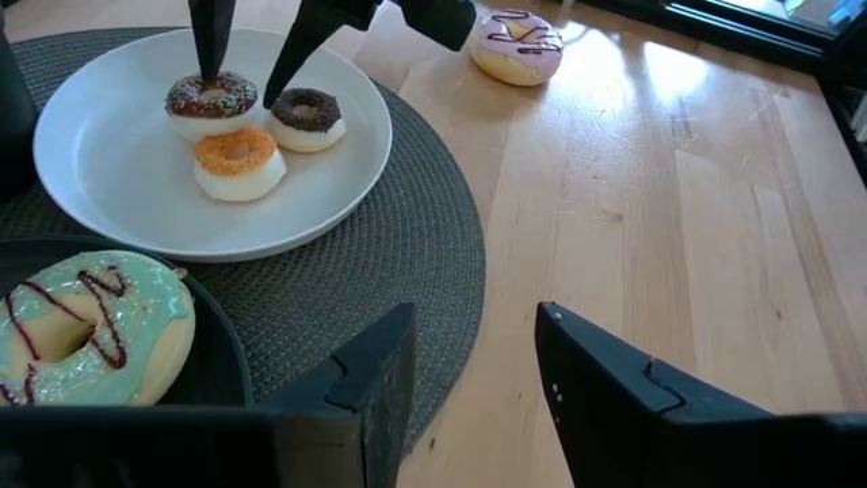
Operator: The green-frosted donut at (x=68, y=332) is the target. Which way does the sprinkled chocolate donut at (x=210, y=98) have to move in the image to reach it, right or left?
Robot: Left
Operator: Should the gripper translate right or left in the image frame to decrease separation from the white plate at (x=95, y=204)?
Robot: Left
Operator: Compared with the green-frosted donut at (x=68, y=332), is the white plate at (x=95, y=204) down or up in the picture?
Robot: Up
Operator: Toward the sprinkled chocolate donut at (x=210, y=98) in the image: is the green-frosted donut at (x=68, y=332) moved up or down?
Robot: Up
Operator: Would advancing the gripper 70 mm along its pointing direction carry the fingertips beyond the point level with the sprinkled chocolate donut at (x=210, y=98)?
Robot: No
